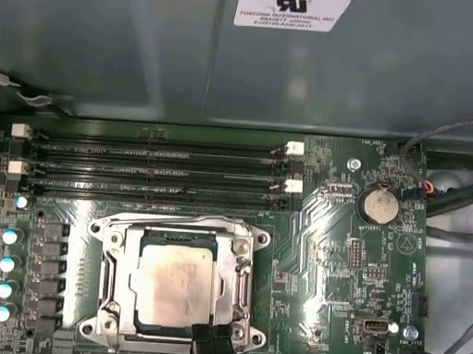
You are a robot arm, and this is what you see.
### Poking the coin battery seen at (379, 205) so it moves toward the image's vertical centre line: right or left side?
Right.

### Mirror this picture across its horizontal midline: is the coin battery seen at (379, 205) now left or right of centre?
Right.

